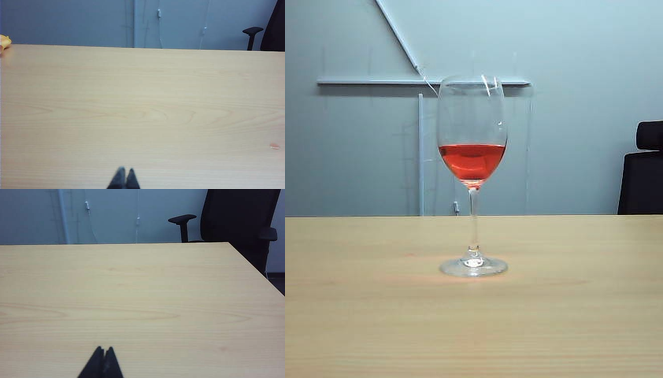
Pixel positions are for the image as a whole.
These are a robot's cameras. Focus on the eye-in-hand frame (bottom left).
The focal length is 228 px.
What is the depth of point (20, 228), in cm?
193.9
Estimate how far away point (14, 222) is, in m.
1.912
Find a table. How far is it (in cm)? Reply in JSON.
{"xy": [115, 299], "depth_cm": 44.1}
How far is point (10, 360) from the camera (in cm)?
31.4
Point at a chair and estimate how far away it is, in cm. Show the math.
Pixel: (242, 204)
Edge pixels: (204, 204), (273, 212)
Apparent size = sqrt((273 - 204)^2 + (212 - 204)^2) = 69 px
Real size ≈ 43.9 cm
Distance from the camera = focal length * real size / apparent size = 228 * 43.9 / 69 = 145.1 cm
